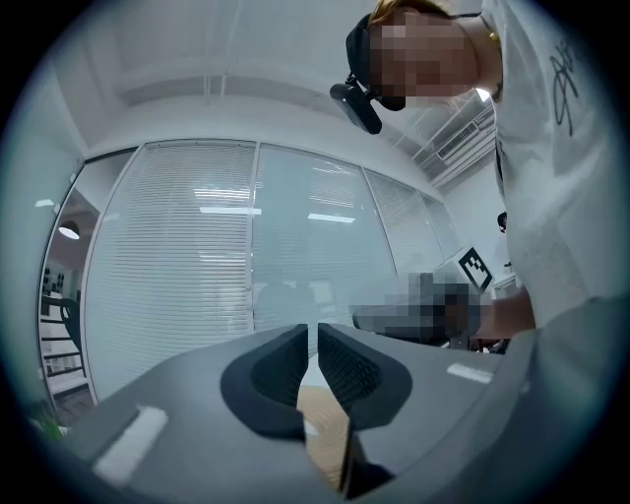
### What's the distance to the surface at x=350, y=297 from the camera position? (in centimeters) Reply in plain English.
The z-distance from the camera to the surface at x=350, y=297 is 90.9 cm.

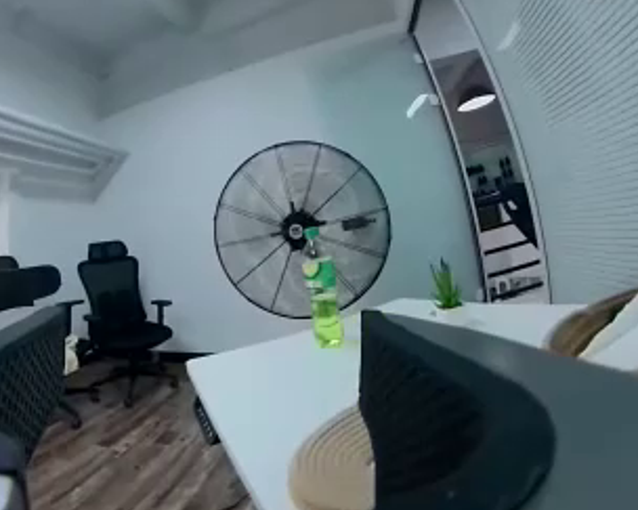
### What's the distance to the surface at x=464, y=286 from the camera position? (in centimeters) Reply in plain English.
The z-distance from the camera to the surface at x=464, y=286 is 240.1 cm.

